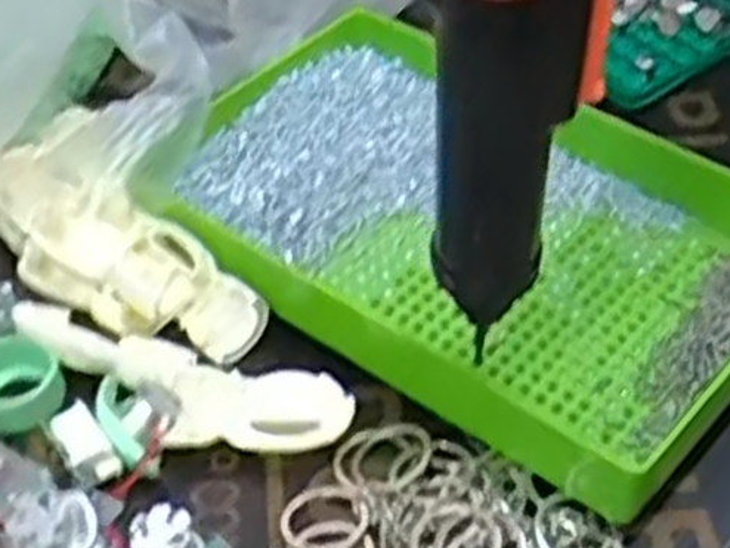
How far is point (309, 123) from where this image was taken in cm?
51.3

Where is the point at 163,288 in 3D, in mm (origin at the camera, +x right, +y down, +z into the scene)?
(-78, 6, 463)

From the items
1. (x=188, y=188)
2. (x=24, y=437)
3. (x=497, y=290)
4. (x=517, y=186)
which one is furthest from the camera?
(x=188, y=188)

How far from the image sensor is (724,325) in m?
0.425

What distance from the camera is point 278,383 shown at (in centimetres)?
42.4

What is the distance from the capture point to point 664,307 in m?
0.442

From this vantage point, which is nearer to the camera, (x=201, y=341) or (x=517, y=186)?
(x=517, y=186)

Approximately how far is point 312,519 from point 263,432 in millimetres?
36

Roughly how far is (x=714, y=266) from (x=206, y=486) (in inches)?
8.30

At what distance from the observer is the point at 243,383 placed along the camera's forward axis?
1.391ft

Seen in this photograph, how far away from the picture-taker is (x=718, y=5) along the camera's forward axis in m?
0.580

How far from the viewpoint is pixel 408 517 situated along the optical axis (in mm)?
392

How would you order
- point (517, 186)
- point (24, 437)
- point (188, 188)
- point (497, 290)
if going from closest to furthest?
point (517, 186), point (497, 290), point (24, 437), point (188, 188)

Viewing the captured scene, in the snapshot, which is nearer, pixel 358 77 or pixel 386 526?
pixel 386 526

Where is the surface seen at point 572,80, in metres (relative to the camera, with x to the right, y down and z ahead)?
(0.053, -0.049, 0.306)

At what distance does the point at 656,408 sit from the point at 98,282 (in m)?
0.210

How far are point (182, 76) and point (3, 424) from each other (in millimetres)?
146

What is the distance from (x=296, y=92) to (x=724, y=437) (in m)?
0.237

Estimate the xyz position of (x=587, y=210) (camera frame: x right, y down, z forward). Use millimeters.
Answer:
(91, -26, 480)

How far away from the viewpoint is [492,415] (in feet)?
1.335

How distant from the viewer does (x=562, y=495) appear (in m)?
0.389

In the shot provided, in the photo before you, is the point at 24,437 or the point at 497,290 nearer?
the point at 497,290

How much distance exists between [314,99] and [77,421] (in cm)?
18.5
